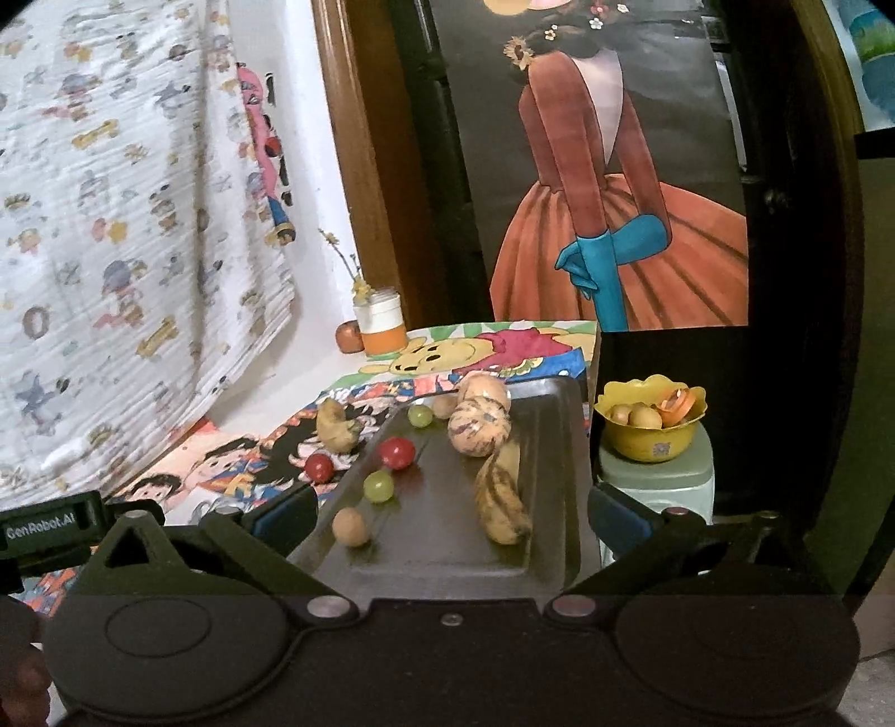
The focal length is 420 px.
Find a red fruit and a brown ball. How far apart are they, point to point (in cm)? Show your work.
Red fruit: pixel (397, 452), depth ~ 36.1 cm
Brown ball: pixel (348, 337), depth ~ 75.4 cm
Offset in the image plane ~ 20.4 cm
Depth offset = 75.4 - 36.1 = 39.3 cm
Straight-line distance = sqrt(offset in the image plane**2 + depth offset**2) = sqrt(20.4**2 + 39.3**2) = 44.3 cm
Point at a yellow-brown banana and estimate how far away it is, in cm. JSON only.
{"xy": [336, 428], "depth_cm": 39.8}
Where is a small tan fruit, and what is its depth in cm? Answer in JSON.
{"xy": [351, 526], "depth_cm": 27.4}
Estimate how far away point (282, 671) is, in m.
0.039
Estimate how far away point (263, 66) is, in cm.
55.8
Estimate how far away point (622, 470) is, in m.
0.707
